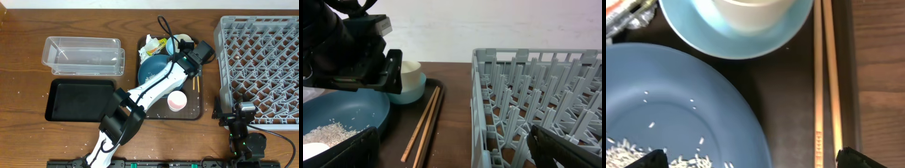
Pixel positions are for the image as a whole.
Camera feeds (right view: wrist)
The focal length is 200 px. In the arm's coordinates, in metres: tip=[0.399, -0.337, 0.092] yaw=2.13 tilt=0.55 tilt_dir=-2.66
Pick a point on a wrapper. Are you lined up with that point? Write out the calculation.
Wrapper: at (607, 9)
Spot straight below the gripper: (746, 140)
Error right in the image ~ -0.119 m
Error up in the image ~ 0.106 m
Image right, in the arm's axes = (cos(yaw), sin(yaw)) = (cos(2.13), sin(2.13)) = (-0.531, 0.848)
Image up, in the arm's axes = (-sin(yaw), cos(yaw)) = (-0.848, -0.531)
Move = error right * image right + error up * image up = -0.119 * (-0.531, 0.848) + 0.106 * (-0.848, -0.531) = (-0.027, -0.157) m
New position = tip + move = (0.399, -0.337) + (-0.027, -0.157) = (0.372, -0.494) m
Length of the move = sqrt((-0.027)**2 + (-0.157)**2) = 0.159 m
Lined up (within 0.02 m)? 0.159 >= 0.02, so no
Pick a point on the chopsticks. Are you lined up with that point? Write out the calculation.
Chopsticks: at (818, 101)
Spot straight below the gripper: (746, 140)
Error right in the image ~ 0.067 m
Error up in the image ~ 0.031 m
Image right, in the arm's axes = (cos(yaw), sin(yaw)) = (cos(2.13), sin(2.13)) = (-0.531, 0.848)
Image up, in the arm's axes = (-sin(yaw), cos(yaw)) = (-0.848, -0.531)
Move = error right * image right + error up * image up = 0.067 * (-0.531, 0.848) + 0.031 * (-0.848, -0.531) = (-0.062, 0.040) m
New position = tip + move = (0.399, -0.337) + (-0.062, 0.040) = (0.337, -0.297) m
Length of the move = sqrt((-0.062)**2 + 0.040**2) = 0.074 m
Lined up (within 0.02 m)? 0.074 >= 0.02, so no
